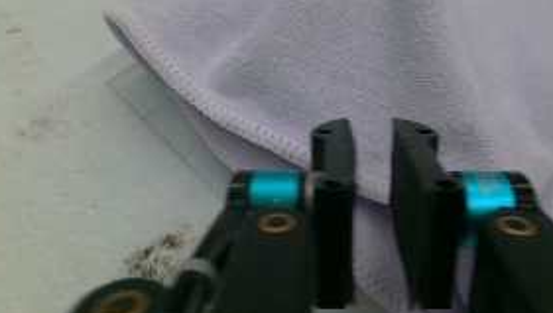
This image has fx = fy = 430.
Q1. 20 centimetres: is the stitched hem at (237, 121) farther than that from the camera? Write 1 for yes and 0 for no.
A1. 0

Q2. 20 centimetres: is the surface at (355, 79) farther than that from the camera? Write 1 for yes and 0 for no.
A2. 0

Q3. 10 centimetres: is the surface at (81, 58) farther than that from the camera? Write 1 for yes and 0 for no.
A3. 1

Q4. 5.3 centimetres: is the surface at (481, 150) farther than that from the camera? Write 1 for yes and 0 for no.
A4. 1

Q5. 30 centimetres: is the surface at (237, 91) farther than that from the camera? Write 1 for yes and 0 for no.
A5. 0

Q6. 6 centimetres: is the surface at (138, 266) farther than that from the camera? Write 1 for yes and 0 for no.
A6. 1

